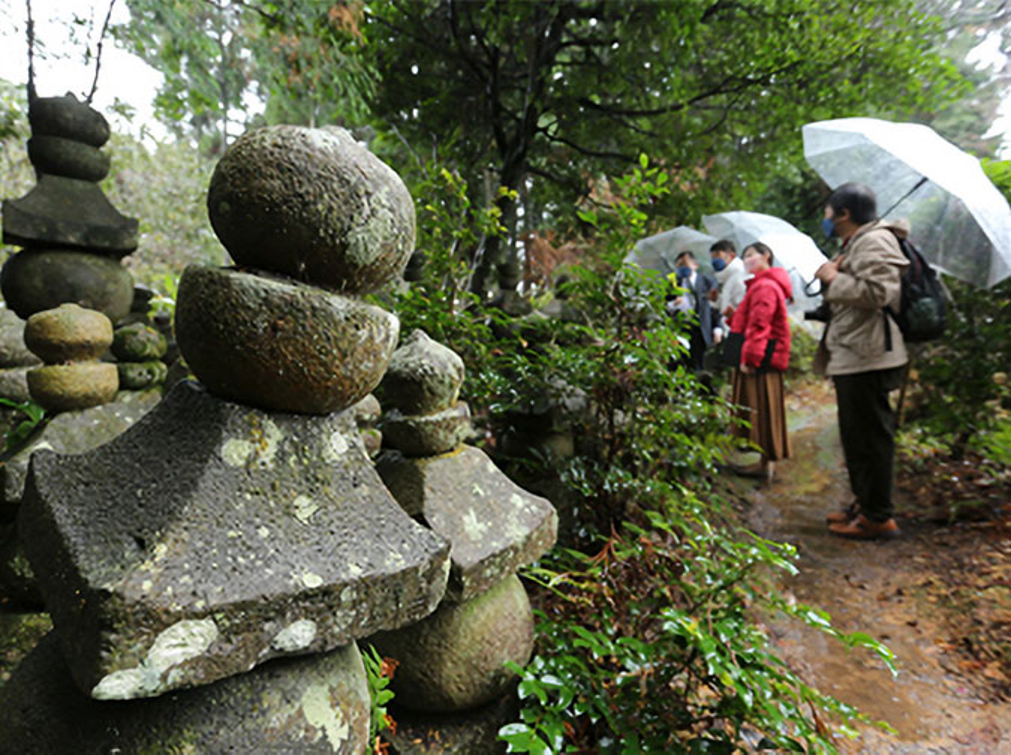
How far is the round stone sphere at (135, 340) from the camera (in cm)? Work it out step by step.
Opposite edges: (111, 346), (167, 346)
Physical size ≈ 25.5 cm
Size in the image = 167 - 111 = 56 px
Focal length ≈ 530 px
Distance = focal length × physical size / size in the image = 530 × 25.5 / 56 = 241.3 cm
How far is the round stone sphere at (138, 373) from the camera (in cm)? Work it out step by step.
Opposite edges: (118, 376), (167, 373)
Physical size ≈ 21.7 cm
Size in the image = √((167 - 118)² + (376 - 373)²) = 49 px
Distance = focal length × physical size / size in the image = 530 × 21.7 / 49 = 234.7 cm
